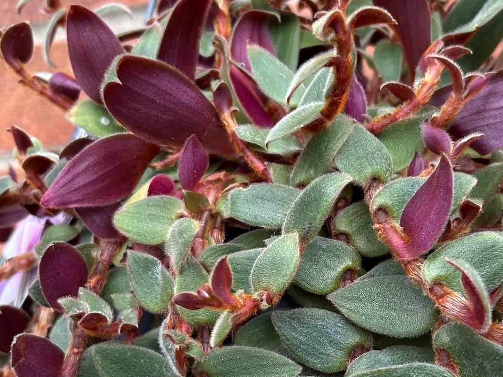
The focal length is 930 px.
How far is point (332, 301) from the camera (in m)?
0.31
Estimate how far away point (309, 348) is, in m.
0.31
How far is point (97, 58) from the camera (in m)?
0.34
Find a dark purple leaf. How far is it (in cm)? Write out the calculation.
Location: (164, 105)
Opposite edges: (117, 78), (233, 152)
Size in pixels = √((233 - 117)² + (152 - 78)²) = 138 px
True size ≈ 4.7 cm
Distance = focal length · true size / size in pixels = 930 · 4.7 / 138 = 31.7 cm
